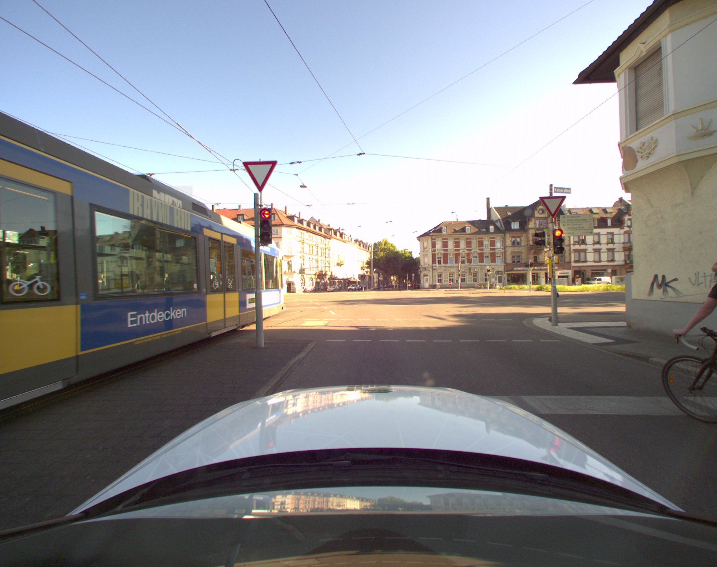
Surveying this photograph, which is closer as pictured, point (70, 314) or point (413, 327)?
point (70, 314)

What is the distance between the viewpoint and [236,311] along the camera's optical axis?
7582mm

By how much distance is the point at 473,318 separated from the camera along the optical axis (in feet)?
35.5

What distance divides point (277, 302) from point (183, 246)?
5512 mm

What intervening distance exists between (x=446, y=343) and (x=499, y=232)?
57.4 m

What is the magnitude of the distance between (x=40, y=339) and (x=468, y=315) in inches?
476

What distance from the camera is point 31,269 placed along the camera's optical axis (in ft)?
9.93

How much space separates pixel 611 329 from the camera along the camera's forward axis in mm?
7532

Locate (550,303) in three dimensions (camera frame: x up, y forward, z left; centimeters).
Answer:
(-121, 1619, -1160)

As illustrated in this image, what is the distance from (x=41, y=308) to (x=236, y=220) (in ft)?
19.9

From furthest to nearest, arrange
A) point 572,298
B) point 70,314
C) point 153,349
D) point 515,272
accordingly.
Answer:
point 515,272, point 572,298, point 153,349, point 70,314

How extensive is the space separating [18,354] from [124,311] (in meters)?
1.27

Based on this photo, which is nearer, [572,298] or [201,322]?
[201,322]

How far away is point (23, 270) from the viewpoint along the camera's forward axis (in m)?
3.13

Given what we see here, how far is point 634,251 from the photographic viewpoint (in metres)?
7.29

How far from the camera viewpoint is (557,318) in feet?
33.0

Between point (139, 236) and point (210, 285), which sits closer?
point (210, 285)

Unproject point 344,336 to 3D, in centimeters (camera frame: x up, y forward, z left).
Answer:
(-145, 759, 37)

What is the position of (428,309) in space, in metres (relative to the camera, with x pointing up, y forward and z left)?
(-1.35, 14.22, -3.71)

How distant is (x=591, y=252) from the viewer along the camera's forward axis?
55534mm

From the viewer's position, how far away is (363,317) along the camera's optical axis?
11392 mm

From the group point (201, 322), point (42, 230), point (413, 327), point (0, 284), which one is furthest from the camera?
point (413, 327)

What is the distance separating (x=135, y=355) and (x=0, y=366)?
151 centimetres
